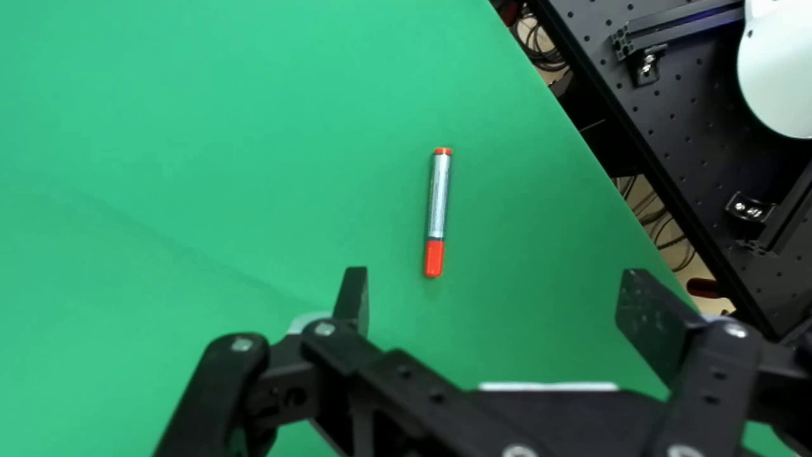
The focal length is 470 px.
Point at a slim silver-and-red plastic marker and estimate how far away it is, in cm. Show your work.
Pixel: (438, 202)
Edge pixels: (432, 277), (442, 147)
Size in the image = √((442 - 432)² + (277 - 147)²) = 130 px
True size ≈ 13.1 cm
Distance = focal length · true size / size in the image = 470 · 13.1 / 130 = 47.4 cm
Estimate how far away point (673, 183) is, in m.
0.504
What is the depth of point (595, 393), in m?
0.096
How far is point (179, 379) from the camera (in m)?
0.456
